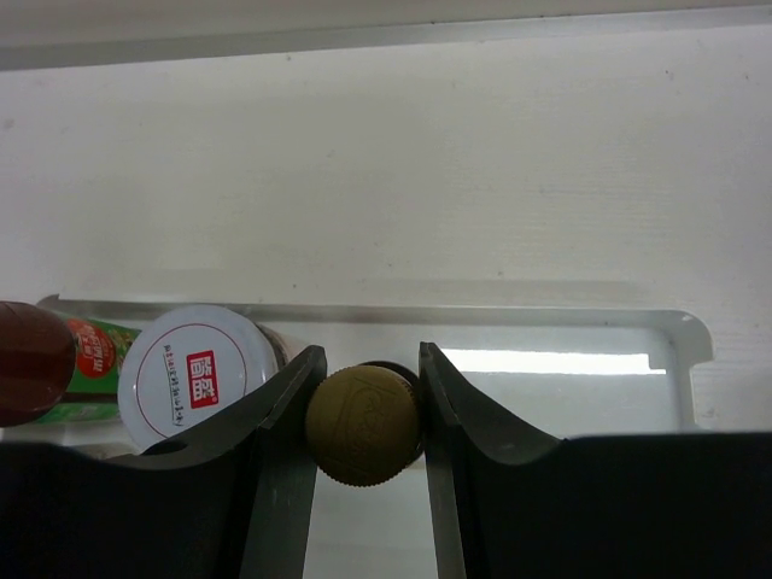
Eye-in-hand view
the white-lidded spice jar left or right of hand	left
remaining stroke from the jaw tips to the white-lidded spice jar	10 mm
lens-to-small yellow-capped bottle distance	109 mm
